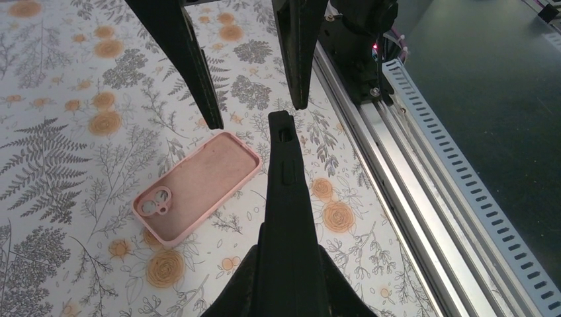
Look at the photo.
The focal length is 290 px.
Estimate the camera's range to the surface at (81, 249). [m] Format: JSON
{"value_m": 0.304}
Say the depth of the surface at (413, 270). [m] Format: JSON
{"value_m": 0.329}
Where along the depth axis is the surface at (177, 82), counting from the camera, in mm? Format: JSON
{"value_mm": 430}
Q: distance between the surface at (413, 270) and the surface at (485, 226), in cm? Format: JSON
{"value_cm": 11.7}
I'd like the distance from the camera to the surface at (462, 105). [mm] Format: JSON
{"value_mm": 458}
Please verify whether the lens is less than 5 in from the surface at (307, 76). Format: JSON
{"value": false}
